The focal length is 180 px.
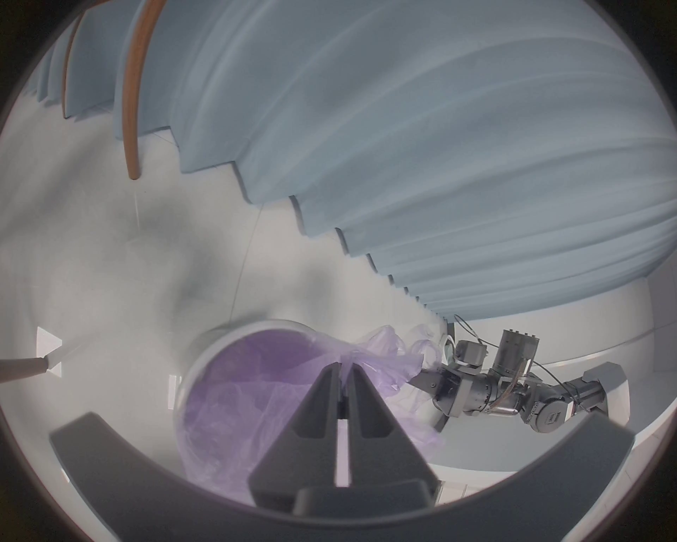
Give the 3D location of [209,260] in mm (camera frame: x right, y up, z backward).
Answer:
(-279, 23, -347)

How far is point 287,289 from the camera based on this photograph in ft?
1.596

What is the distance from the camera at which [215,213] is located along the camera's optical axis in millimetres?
369

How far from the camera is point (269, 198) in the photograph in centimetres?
42.5

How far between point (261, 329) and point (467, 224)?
523 mm

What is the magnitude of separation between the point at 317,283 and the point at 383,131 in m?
0.441

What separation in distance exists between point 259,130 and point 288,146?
0.349ft

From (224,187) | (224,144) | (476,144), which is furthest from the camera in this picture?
(224,187)

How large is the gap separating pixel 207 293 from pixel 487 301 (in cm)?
153.0

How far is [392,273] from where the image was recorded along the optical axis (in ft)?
2.602

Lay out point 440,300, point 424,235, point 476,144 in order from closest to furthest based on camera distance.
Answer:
point 476,144, point 424,235, point 440,300

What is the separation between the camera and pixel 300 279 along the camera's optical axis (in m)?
0.526

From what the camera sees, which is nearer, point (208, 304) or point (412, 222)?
point (208, 304)

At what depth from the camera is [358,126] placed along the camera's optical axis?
24.4cm

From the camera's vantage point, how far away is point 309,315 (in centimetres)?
52.3

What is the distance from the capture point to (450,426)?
4.007ft

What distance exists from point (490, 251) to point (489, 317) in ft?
4.850

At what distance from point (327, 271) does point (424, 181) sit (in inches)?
15.98

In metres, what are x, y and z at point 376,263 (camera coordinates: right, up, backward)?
(0.164, 0.033, -0.783)

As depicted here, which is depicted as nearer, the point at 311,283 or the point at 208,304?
the point at 208,304

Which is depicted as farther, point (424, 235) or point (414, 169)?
point (424, 235)

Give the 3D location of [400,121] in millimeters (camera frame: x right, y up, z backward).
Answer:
(109, 264, -256)

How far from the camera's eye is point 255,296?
1.356ft
